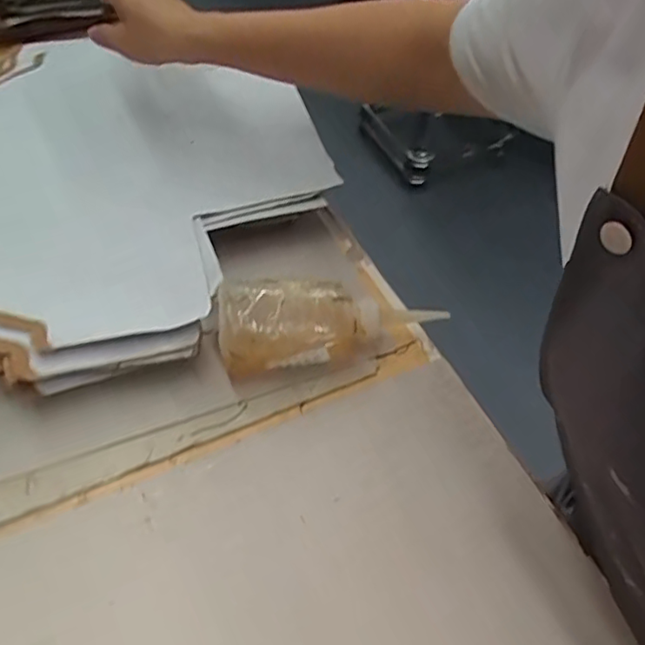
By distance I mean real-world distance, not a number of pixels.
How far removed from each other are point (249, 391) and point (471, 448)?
0.16 metres

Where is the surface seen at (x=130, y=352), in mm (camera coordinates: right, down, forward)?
(-133, 21, 415)

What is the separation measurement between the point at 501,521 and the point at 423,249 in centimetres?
122.7

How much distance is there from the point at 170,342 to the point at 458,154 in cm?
125.1

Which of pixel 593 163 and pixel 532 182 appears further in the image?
pixel 532 182

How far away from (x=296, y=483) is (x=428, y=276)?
4.176ft

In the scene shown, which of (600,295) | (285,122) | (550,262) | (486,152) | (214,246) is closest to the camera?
(600,295)

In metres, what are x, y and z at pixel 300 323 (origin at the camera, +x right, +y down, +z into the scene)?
(-0.015, 0.001, 0.408)

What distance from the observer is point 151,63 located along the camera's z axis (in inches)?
19.72

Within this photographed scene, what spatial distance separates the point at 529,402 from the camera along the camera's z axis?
1.67 meters

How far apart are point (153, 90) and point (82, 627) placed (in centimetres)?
42.3

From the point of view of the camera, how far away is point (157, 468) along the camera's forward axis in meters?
0.41

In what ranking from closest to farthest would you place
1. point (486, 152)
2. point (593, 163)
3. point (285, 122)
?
1. point (593, 163)
2. point (285, 122)
3. point (486, 152)

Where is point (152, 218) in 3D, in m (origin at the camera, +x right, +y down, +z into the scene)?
(-0.182, -0.111, 0.638)

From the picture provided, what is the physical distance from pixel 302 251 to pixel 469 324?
4.010 feet

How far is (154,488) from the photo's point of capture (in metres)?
0.40

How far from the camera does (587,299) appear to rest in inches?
10.97

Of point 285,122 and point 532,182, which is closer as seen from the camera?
point 285,122

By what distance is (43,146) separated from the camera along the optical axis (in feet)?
1.66

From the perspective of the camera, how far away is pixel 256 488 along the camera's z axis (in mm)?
391

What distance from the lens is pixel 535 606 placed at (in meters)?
0.39

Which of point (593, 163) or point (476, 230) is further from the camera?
point (476, 230)

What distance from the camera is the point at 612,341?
0.26m
